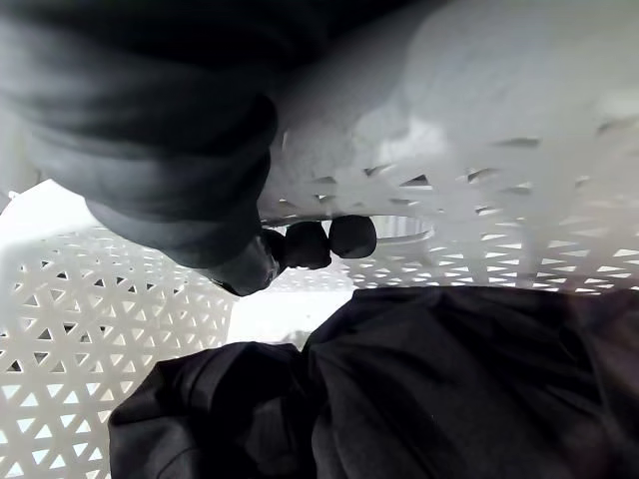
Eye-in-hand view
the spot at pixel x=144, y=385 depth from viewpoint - 14.8 cm
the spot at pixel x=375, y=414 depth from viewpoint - 12.5 cm
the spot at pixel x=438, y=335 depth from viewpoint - 14.7 cm
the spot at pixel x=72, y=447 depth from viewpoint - 16.4 cm
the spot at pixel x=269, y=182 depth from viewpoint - 8.9 cm
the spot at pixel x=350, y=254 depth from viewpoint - 10.5 cm
